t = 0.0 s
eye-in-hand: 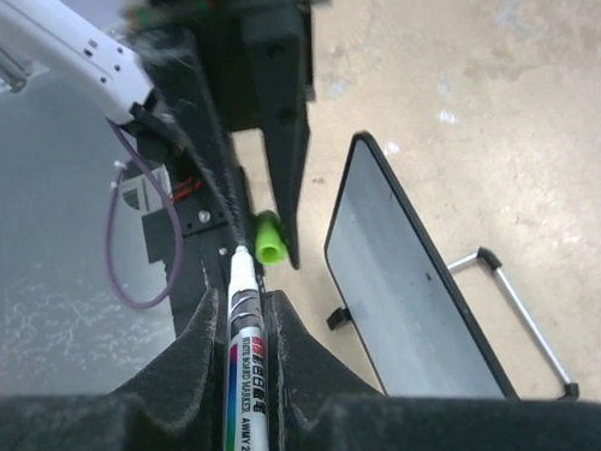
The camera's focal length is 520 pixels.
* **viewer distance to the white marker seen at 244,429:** 94 millimeters
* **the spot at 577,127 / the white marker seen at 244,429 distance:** 566 millimeters
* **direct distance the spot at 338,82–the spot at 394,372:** 363 millimeters
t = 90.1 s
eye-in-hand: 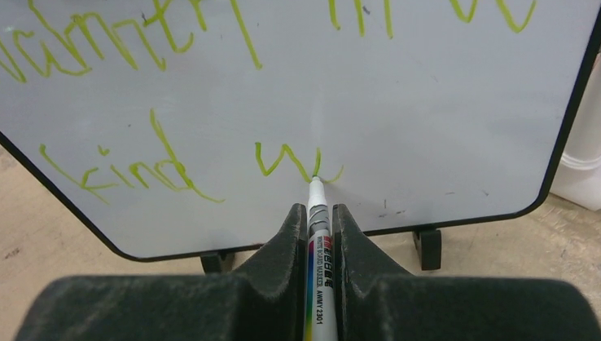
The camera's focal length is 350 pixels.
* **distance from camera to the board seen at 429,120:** 173 millimeters
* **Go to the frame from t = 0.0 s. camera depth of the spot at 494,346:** 498 millimeters
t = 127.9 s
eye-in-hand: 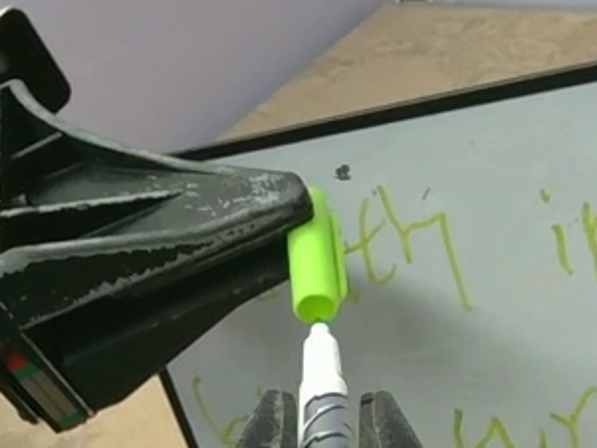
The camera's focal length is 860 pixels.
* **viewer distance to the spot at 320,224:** 220 millimeters
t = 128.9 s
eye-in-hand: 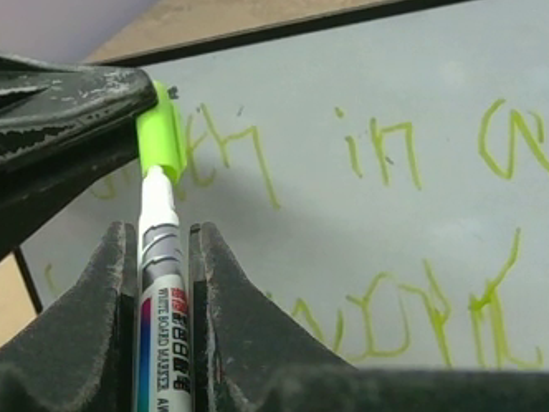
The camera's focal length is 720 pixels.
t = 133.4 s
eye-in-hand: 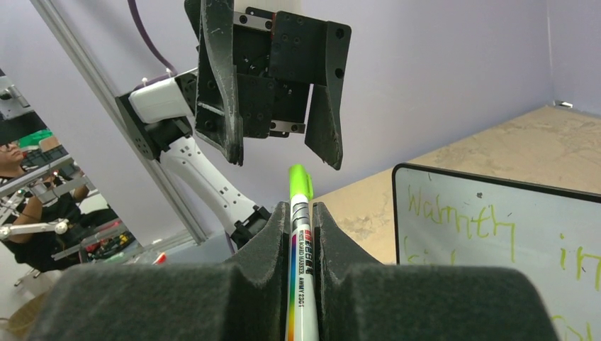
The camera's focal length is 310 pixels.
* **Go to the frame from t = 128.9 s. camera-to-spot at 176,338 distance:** 109 millimeters
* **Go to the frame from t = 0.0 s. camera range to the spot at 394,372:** 440 millimeters
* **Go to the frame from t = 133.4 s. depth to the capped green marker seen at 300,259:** 106 millimeters
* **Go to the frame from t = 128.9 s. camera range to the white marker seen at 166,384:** 100 millimeters
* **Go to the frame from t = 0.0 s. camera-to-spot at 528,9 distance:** 625 millimeters
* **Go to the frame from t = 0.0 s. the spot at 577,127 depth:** 560 millimeters
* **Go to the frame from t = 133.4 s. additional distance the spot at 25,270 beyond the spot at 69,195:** 848 millimeters
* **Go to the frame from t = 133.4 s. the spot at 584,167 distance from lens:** 543 millimeters
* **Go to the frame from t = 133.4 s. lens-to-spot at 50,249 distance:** 1491 millimeters
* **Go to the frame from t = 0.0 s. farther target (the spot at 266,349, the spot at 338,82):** the spot at 338,82
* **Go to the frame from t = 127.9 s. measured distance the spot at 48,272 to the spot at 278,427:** 99 millimeters
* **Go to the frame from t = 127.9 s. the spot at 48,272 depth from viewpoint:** 211 millimeters
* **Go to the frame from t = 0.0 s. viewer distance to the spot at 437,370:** 360 millimeters
